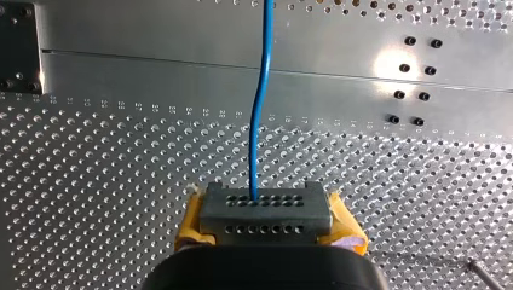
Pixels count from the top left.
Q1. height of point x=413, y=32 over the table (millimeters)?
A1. Its height is 0mm.

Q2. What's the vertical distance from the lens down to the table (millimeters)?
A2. The camera is at 432mm.

